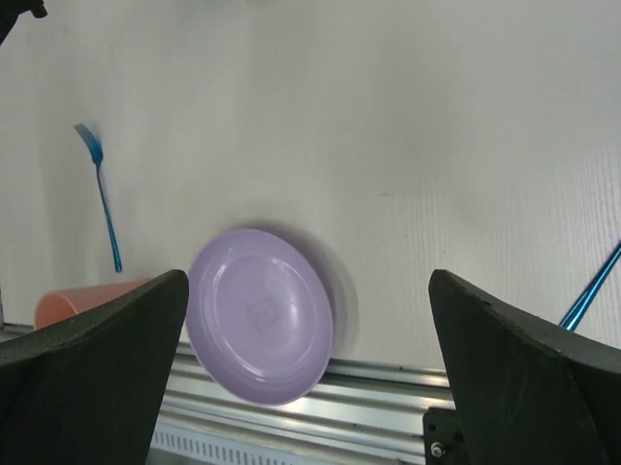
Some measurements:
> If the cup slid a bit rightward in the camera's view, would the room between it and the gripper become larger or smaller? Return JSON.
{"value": "smaller"}
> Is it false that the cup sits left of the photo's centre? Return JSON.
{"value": "no"}
